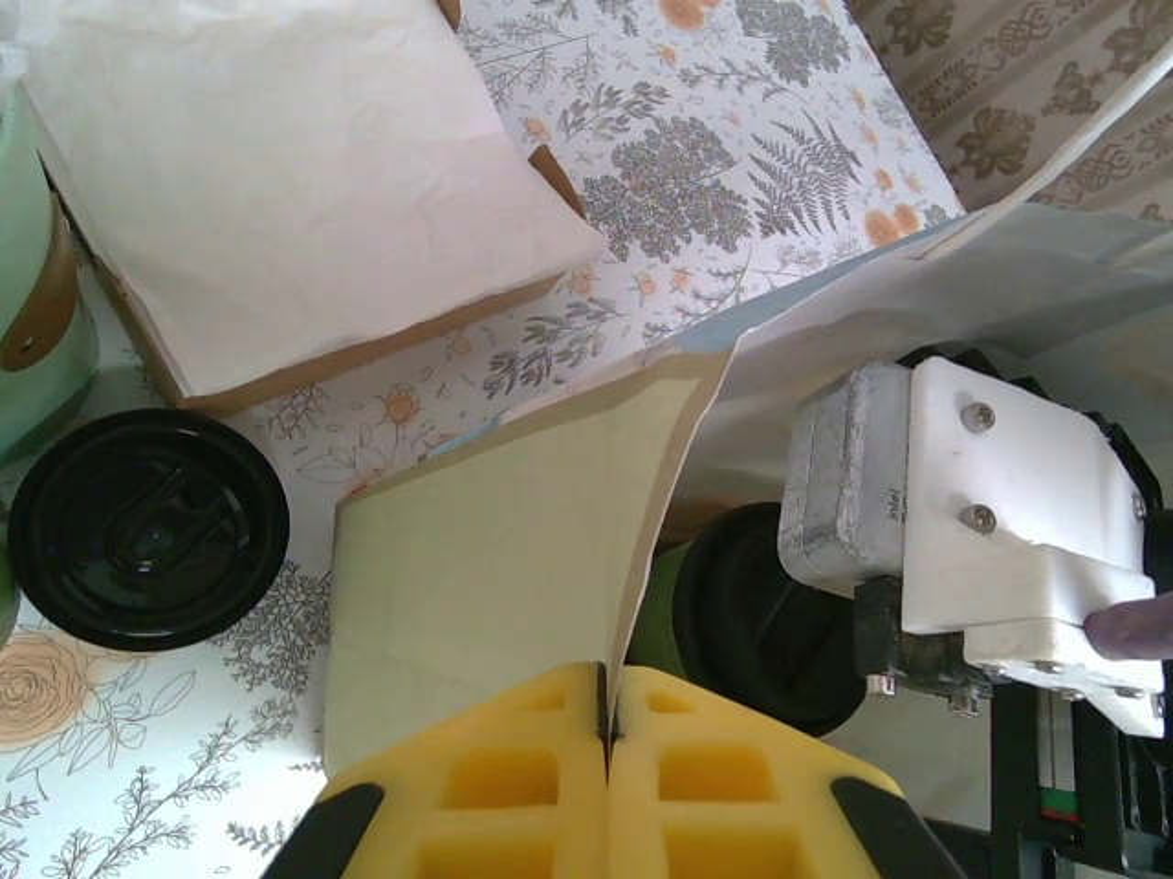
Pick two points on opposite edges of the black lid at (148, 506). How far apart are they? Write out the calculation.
True span: about 9.0 cm
Edges: (148, 411), (148, 649)
Span in the image = 649 - 411 = 238 px
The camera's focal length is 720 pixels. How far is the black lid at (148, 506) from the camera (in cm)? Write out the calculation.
Distance from the camera = focal length * true span / span in the image = 720 * 9.0 / 238 = 27.2 cm
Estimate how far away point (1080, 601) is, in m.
0.120
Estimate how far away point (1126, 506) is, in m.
0.151
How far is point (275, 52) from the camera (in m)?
0.328
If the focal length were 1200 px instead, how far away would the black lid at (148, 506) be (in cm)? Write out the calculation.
Distance from the camera = focal length * true span / span in the image = 1200 * 9.0 / 238 = 45.4 cm
